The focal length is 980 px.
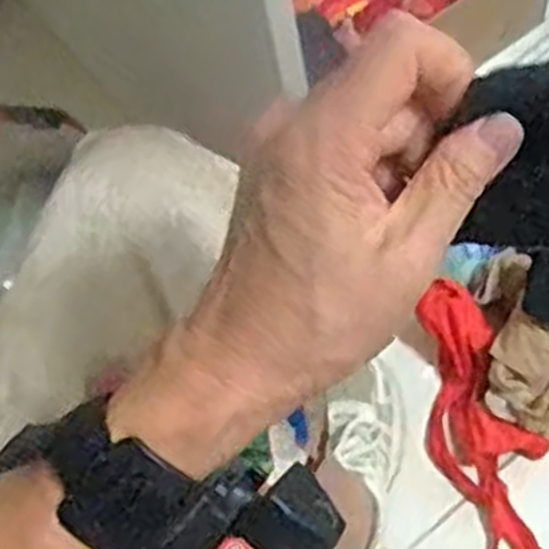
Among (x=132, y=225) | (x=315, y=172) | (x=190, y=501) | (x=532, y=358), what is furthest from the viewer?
(x=532, y=358)

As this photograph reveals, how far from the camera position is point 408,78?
0.936 feet

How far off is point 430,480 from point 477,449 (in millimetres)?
51

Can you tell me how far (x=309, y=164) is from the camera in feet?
0.939

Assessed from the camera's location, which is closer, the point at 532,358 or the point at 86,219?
the point at 86,219

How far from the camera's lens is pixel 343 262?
291mm

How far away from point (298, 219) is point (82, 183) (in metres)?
0.216

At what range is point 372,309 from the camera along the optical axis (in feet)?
0.977

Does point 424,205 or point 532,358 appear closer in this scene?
point 424,205

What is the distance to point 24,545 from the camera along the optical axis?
0.992 ft

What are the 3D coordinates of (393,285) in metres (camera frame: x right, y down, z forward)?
(0.036, 0.003, 0.297)

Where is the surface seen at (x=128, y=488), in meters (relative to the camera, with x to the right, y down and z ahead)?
(-0.045, 0.066, 0.306)

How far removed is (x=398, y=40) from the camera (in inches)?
11.17

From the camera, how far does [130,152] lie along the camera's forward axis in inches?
19.34

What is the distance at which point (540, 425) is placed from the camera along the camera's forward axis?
0.872 metres

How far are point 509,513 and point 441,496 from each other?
0.064 metres

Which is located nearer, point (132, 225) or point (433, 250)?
point (433, 250)

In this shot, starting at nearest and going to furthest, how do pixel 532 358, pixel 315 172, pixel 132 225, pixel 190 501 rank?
1. pixel 315 172
2. pixel 190 501
3. pixel 132 225
4. pixel 532 358

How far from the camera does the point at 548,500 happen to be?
864mm

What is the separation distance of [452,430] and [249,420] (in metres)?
0.608

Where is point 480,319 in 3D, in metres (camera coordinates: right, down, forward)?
(0.188, 0.041, 0.880)

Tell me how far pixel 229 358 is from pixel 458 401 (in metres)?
0.615
